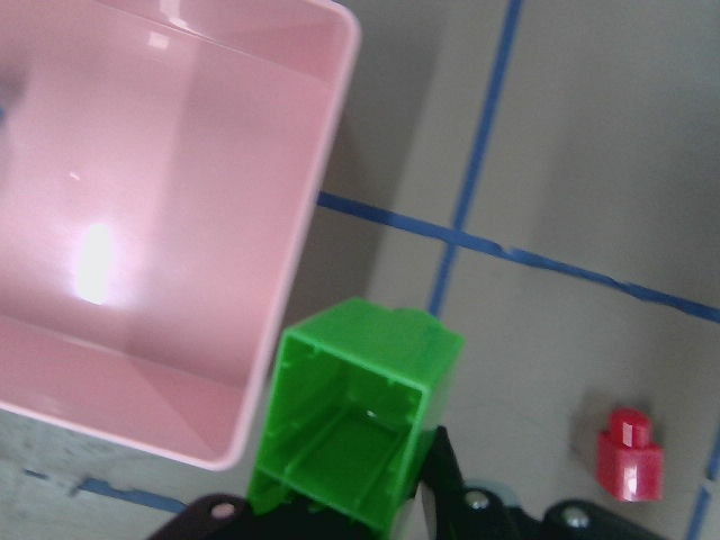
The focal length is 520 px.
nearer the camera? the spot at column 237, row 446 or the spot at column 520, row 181 spot at column 237, row 446
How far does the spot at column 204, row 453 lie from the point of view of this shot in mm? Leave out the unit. 272
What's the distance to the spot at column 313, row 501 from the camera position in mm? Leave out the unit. 123
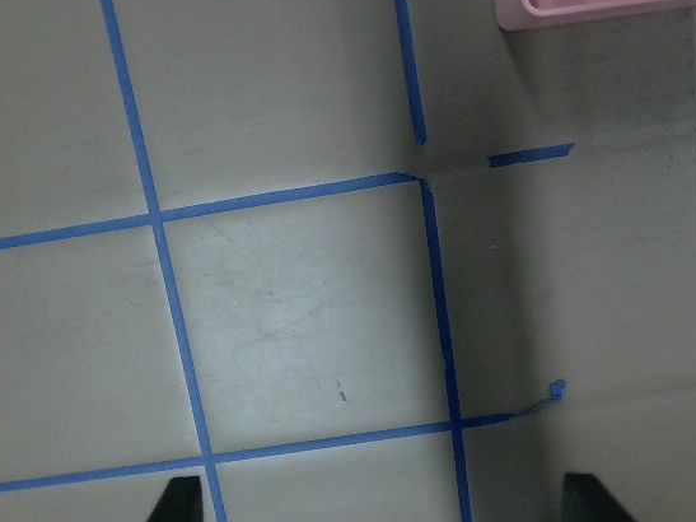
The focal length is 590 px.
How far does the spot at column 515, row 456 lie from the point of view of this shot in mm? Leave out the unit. 566
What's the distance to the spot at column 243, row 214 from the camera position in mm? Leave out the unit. 520
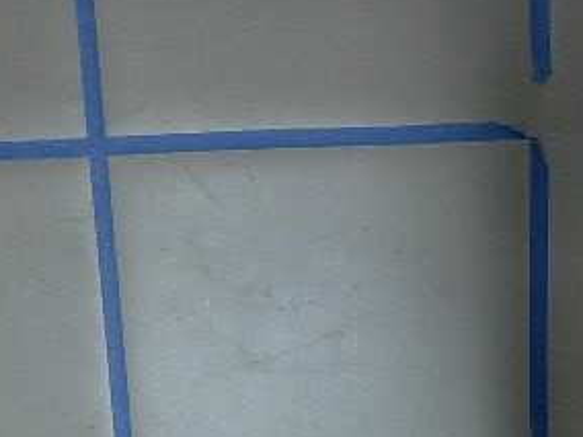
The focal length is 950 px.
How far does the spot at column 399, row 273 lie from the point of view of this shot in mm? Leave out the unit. 524
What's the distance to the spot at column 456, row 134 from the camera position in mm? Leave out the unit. 512
